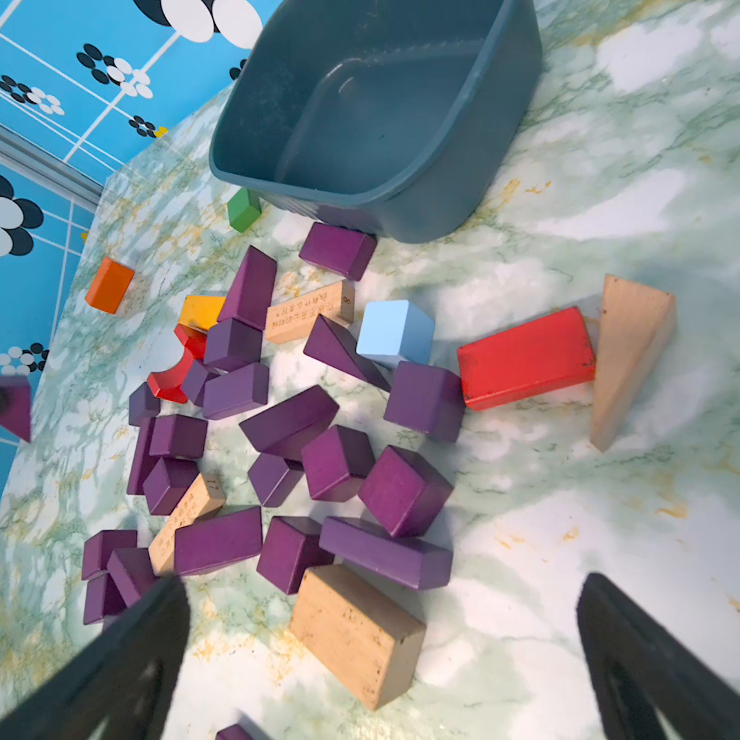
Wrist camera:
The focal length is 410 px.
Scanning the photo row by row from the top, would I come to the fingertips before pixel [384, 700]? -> Yes.
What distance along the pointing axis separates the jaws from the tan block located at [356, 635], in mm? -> 51
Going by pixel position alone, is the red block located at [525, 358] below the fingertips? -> No.
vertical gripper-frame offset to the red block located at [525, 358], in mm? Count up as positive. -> 3
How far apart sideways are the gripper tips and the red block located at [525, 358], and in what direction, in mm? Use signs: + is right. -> 70
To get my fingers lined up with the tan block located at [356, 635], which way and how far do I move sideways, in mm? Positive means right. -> -8
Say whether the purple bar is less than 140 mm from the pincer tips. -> Yes.
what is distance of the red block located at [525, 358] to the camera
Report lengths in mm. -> 193
